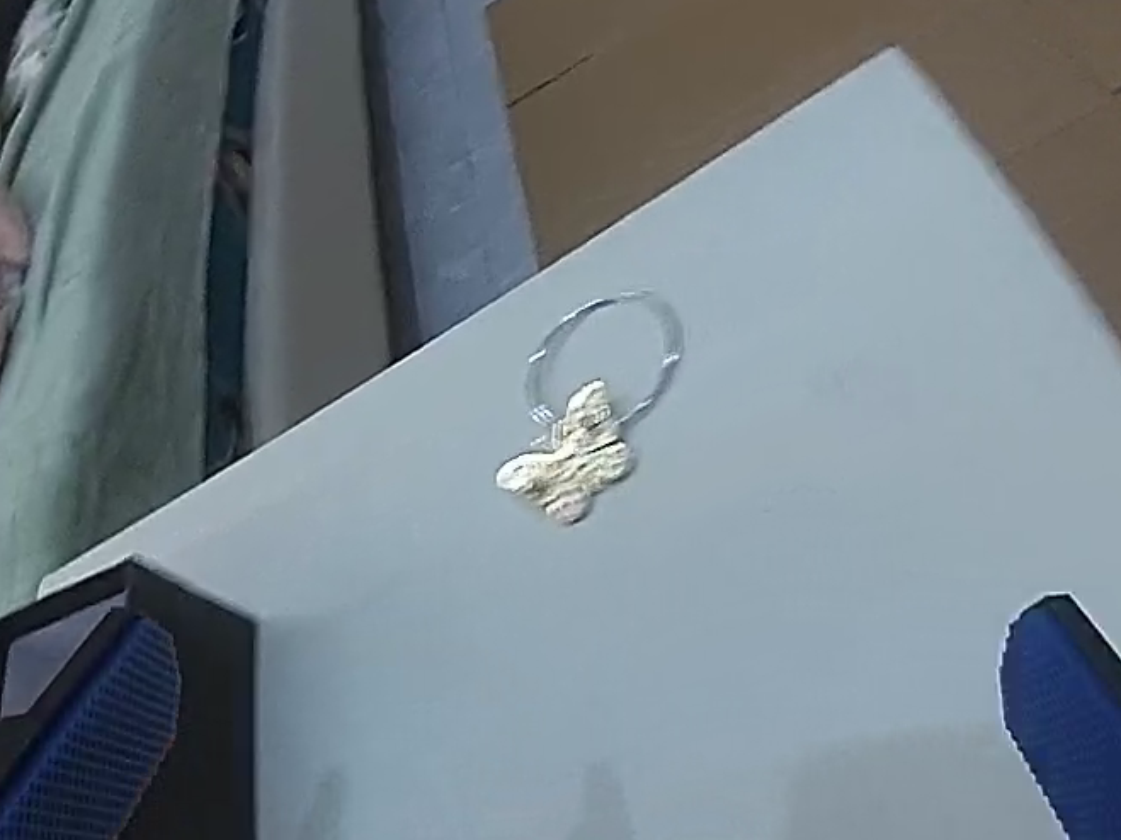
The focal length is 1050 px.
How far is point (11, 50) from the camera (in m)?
0.919
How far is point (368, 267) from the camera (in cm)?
100.6
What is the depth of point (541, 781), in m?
0.266
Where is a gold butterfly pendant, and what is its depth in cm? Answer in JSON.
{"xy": [582, 451], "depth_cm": 31.6}
